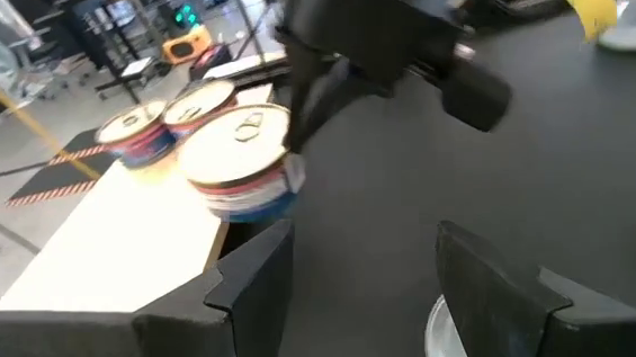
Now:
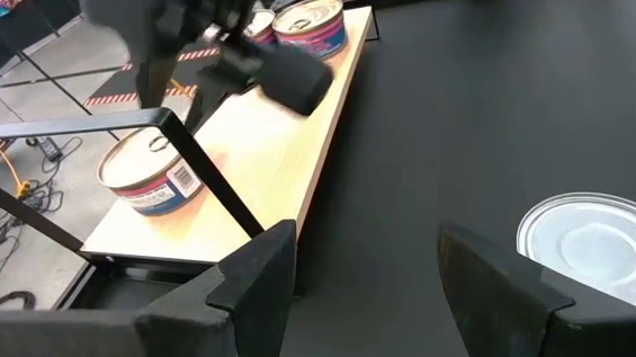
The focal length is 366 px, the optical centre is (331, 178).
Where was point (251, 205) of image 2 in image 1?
hidden
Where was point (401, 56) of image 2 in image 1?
hidden
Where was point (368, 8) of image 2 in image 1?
[269, 86]
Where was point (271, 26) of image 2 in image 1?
[160, 118]
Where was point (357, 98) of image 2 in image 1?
hidden
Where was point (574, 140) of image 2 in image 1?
[476, 201]
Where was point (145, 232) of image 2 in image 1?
out of view
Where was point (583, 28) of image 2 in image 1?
hidden
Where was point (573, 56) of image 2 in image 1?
hidden
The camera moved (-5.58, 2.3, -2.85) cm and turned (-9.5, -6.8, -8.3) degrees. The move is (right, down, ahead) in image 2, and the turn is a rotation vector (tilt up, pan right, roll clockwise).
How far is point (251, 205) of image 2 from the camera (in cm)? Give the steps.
Match in image 1: hidden, so can't triangulate
Depth ≈ 30.0 cm
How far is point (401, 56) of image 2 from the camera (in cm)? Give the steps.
Match in image 1: hidden, so can't triangulate
Depth ≈ 47.5 cm
